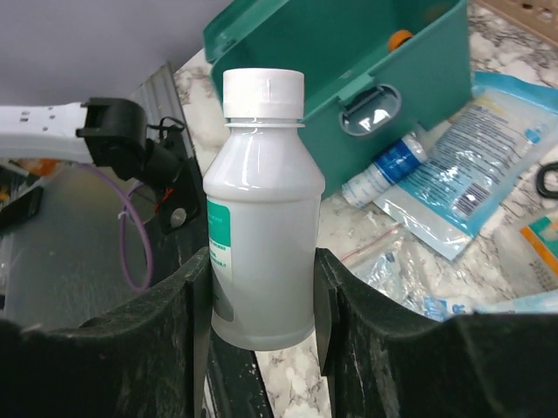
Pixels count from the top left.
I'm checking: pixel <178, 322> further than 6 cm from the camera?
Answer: Yes.
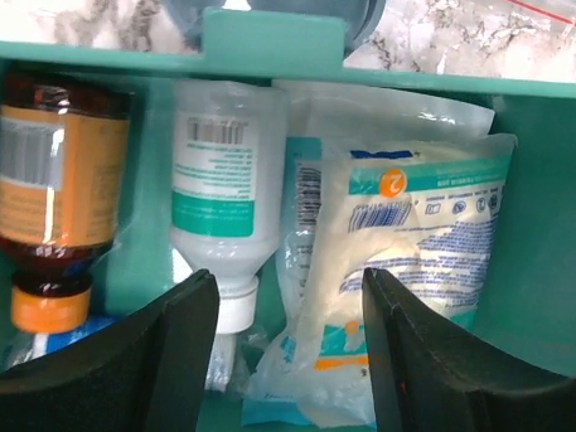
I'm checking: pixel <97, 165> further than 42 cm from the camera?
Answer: No.
